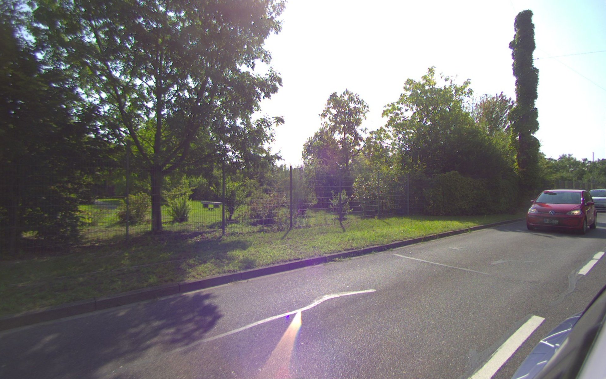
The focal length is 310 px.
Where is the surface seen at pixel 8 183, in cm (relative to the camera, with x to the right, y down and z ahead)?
(-594, -4, 642)

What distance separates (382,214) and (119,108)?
12518mm

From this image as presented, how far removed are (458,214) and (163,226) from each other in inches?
530

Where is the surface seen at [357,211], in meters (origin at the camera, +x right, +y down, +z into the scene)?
(3.37, 1.39, 18.02)

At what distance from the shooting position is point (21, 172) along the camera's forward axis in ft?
20.9

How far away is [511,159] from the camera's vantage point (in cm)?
1854

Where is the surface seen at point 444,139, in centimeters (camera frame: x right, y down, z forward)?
(943, -290, 2033)

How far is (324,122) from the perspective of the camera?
29.2m

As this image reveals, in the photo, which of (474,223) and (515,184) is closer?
(474,223)

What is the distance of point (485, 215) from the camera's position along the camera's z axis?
1507 cm

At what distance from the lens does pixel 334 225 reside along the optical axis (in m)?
11.4

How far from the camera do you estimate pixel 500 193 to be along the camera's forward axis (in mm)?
16433

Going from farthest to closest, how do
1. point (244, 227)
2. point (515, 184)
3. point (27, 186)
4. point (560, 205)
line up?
1. point (515, 184)
2. point (560, 205)
3. point (244, 227)
4. point (27, 186)

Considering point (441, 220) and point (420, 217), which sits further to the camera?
point (420, 217)

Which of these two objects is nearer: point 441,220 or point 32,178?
point 32,178

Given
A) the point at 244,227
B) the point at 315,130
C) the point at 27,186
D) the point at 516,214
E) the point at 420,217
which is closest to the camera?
the point at 27,186

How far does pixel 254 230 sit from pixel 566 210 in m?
10.5

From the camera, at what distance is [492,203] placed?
1634 centimetres

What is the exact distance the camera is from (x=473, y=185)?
16122mm

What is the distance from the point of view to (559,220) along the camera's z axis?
10666mm

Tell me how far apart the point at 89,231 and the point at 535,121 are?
22204 millimetres

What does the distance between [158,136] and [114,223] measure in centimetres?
453

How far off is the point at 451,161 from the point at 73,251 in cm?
1881
